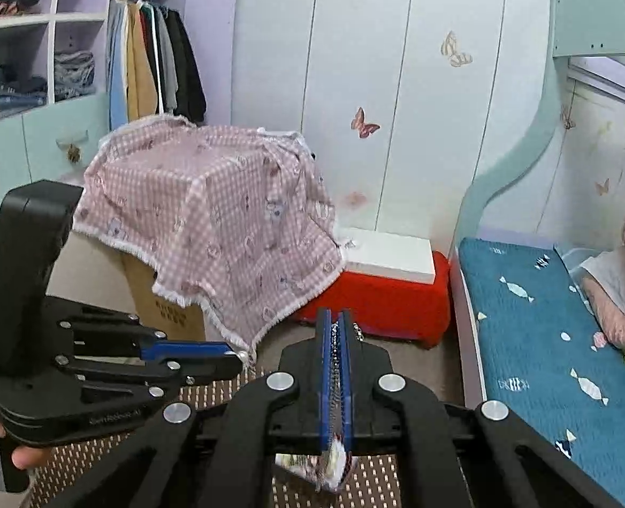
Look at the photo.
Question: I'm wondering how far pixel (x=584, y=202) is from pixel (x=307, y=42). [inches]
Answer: 58.9 in

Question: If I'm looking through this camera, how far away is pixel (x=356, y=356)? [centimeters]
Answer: 9.2 cm

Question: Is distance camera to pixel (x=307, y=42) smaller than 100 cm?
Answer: no

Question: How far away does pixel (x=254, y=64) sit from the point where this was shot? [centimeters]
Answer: 128.6 cm

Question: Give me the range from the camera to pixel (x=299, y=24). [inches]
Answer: 45.7 in

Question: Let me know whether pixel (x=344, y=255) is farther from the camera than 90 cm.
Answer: yes

